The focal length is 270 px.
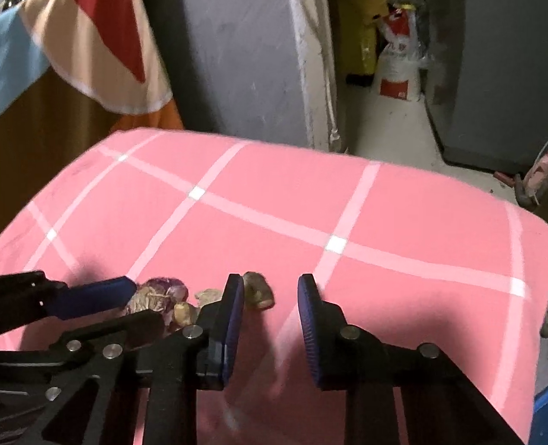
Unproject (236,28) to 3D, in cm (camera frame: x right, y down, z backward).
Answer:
(-6.7, -36.3, -39.7)

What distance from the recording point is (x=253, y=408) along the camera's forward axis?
0.319 ft

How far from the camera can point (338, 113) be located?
1.737 ft

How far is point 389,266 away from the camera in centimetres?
12.7

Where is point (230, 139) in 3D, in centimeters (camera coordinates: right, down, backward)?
(-3.9, -7.4, -22.6)

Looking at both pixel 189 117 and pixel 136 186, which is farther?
pixel 189 117

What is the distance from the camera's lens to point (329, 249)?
0.143 m

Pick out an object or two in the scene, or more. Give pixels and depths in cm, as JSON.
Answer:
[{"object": "striped cloth", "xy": [97, 33], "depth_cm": 23.6}, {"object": "smaller brown scrap", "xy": [259, 294], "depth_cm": 12.9}]

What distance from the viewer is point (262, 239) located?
155 mm

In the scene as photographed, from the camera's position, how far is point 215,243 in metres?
0.159

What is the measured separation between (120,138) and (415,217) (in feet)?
0.987

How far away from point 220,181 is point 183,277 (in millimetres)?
77

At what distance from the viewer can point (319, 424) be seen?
0.087 m

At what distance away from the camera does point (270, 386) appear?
103 millimetres

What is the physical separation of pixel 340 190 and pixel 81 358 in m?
0.164

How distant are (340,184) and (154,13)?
0.561m

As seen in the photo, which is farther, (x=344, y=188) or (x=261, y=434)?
(x=344, y=188)

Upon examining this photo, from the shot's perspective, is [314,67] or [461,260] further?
[314,67]
